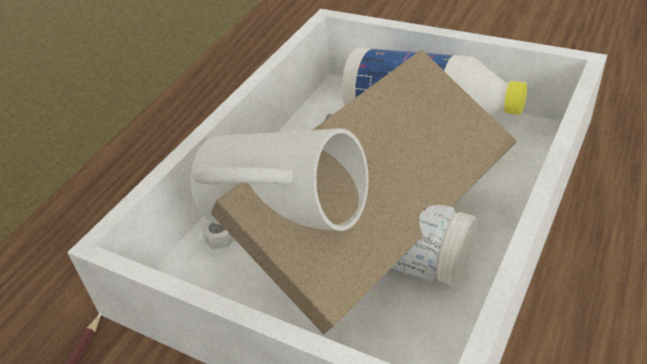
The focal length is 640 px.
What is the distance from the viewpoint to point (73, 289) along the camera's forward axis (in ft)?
1.762

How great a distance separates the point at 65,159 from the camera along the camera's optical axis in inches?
85.53

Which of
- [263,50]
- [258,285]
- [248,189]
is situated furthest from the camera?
[263,50]

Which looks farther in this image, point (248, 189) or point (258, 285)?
point (258, 285)

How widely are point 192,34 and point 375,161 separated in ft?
7.993

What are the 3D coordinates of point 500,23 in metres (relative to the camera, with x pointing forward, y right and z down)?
(0.814, 0.221, -0.197)

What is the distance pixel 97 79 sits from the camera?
2553 mm

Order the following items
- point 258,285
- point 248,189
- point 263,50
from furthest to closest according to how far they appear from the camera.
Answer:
point 263,50 → point 258,285 → point 248,189

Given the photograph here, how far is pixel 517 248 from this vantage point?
43.5 cm

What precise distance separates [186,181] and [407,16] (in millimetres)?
432

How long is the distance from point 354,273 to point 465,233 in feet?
0.299

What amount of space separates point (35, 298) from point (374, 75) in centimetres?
37.0

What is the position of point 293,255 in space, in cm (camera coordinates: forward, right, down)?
(43.2, -2.0, 5.0)

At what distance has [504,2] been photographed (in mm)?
855

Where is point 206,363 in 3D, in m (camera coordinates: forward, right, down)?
(0.471, -0.087, 0.135)

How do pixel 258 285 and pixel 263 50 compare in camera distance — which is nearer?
pixel 258 285

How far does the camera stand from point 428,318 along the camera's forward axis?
1.589 ft

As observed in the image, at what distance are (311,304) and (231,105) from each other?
241mm

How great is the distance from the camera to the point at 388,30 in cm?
68.1

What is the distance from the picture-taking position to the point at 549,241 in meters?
0.537

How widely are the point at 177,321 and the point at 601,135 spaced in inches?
17.39

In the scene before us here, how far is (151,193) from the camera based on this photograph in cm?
51.3
